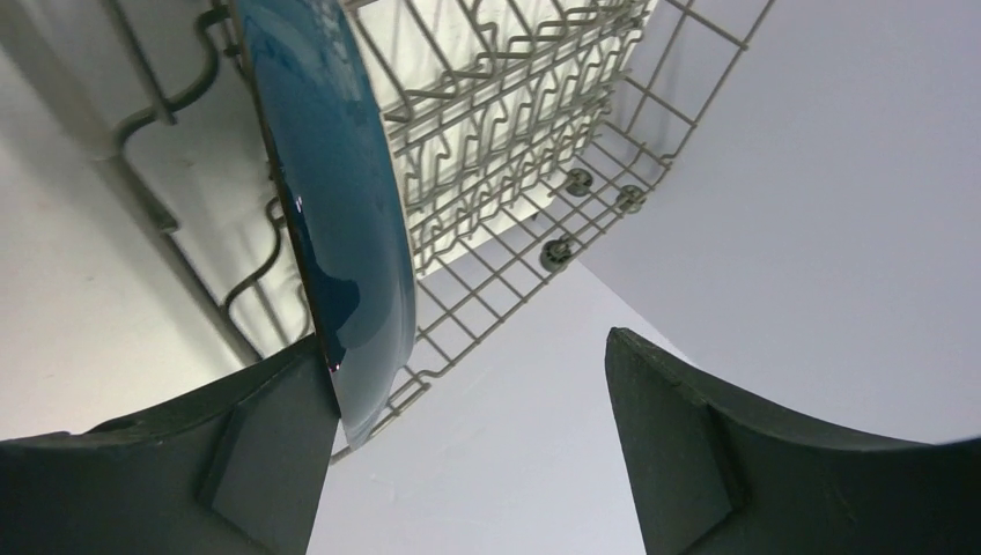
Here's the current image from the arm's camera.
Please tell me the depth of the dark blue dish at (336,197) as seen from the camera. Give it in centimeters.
10
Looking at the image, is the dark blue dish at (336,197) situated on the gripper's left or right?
left
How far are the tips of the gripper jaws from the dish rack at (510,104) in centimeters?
27
